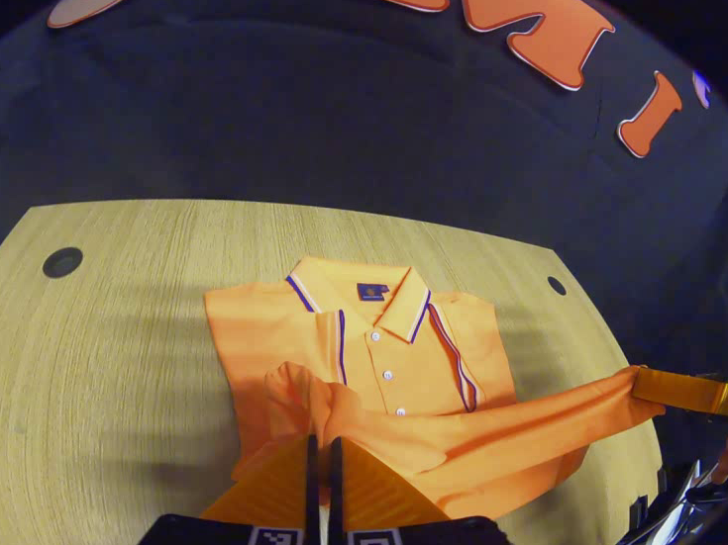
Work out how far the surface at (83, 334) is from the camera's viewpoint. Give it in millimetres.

226 millimeters

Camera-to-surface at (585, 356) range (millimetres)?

480 millimeters

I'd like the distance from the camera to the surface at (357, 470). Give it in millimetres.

101 millimeters

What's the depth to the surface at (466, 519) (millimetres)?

58 millimeters

